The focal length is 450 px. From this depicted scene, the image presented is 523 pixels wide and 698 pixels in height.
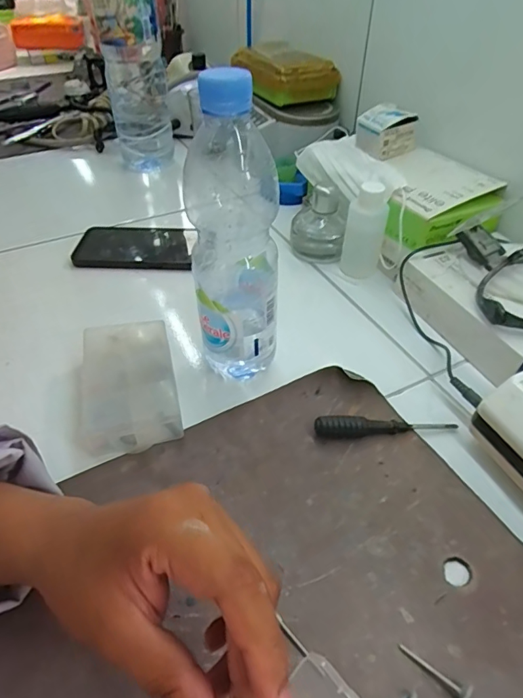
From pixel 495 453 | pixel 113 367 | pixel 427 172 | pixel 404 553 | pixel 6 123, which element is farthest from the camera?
pixel 6 123

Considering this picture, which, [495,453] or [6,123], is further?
[6,123]

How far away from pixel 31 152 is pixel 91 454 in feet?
2.229

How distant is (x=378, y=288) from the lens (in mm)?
522

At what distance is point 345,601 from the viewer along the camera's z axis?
0.283m

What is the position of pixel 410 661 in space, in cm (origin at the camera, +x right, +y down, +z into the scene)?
(8.5, 17.8, 26.0)

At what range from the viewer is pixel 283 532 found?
31.5cm

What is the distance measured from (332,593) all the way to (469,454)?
161 millimetres

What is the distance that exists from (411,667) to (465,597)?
56mm

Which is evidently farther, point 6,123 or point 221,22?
point 221,22

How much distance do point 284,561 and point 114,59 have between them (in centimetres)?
67.3

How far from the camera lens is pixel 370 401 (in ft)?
1.284

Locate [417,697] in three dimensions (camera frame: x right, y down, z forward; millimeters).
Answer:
(84, 188, 245)

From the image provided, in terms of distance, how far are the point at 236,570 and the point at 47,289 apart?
484mm

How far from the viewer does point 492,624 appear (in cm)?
27.4

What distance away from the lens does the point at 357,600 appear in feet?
0.930

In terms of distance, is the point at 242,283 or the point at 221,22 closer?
the point at 242,283

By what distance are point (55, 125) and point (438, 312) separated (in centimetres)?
78.7

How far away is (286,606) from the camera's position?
28.1 cm

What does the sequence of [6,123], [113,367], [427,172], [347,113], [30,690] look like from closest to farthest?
[30,690], [113,367], [427,172], [347,113], [6,123]

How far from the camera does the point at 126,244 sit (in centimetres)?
59.8

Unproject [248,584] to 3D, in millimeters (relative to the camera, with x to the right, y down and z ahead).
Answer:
(-5, 86, 165)

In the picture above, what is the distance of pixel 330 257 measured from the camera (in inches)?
21.88
